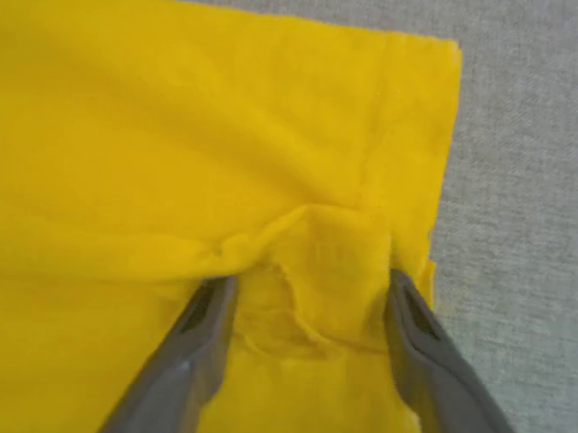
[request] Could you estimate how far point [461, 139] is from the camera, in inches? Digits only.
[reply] 4.4
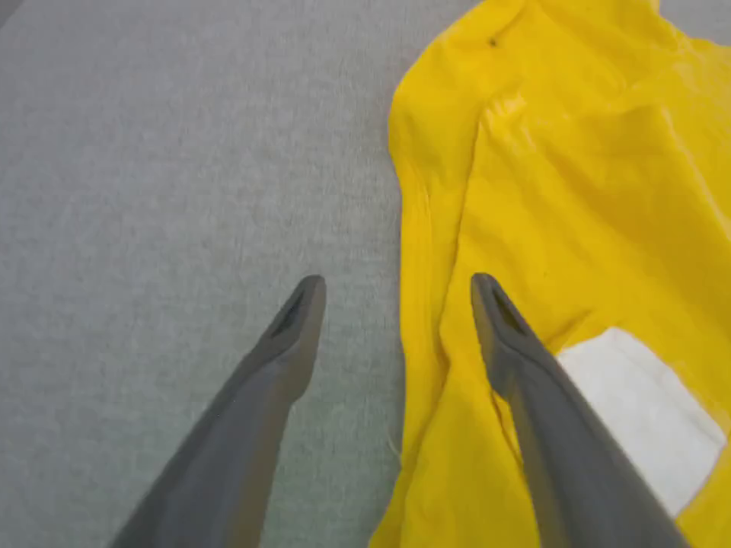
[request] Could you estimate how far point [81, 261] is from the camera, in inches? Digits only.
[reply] 6.2
